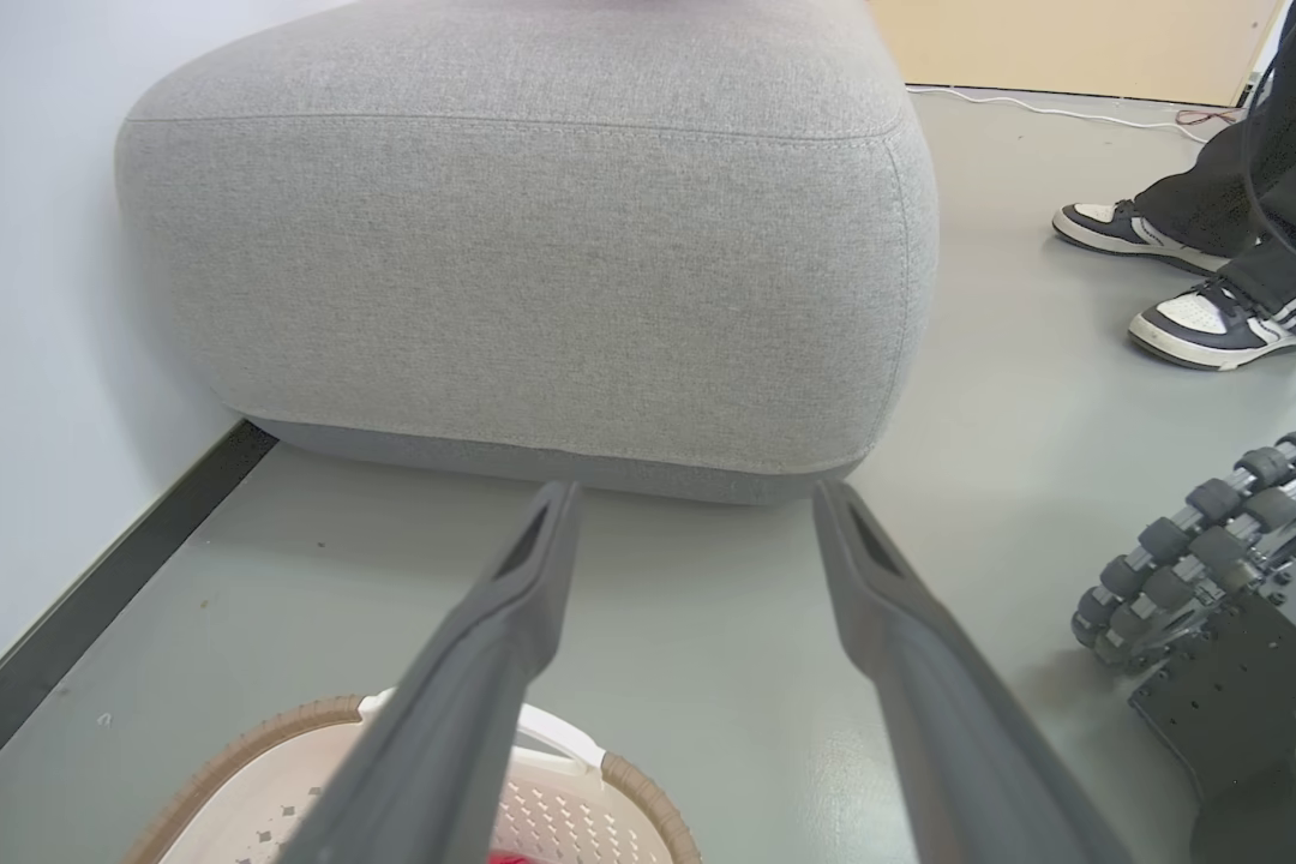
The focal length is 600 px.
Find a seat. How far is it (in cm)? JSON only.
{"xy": [540, 264], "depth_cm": 33.3}
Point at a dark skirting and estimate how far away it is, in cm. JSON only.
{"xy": [96, 575], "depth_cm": 44.3}
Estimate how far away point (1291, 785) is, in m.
0.253
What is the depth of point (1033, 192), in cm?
113.1
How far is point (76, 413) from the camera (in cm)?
41.8
